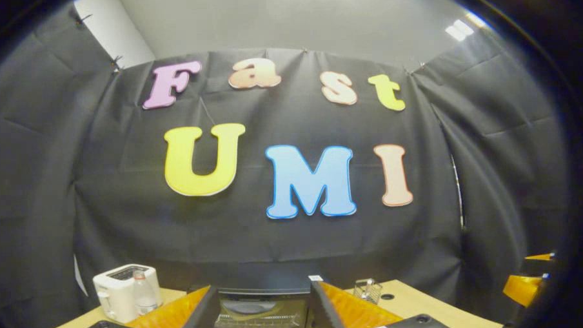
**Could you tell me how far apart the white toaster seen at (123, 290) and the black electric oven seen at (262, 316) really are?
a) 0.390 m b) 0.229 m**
a)

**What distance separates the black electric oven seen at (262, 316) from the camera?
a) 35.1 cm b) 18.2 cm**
a)

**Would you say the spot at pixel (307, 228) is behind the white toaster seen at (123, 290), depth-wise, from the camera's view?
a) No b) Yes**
b)

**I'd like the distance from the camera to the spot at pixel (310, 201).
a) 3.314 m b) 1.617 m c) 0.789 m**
c)

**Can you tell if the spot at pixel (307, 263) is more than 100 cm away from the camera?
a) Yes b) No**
b)

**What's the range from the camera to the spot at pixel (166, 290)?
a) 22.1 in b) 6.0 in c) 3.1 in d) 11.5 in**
a)

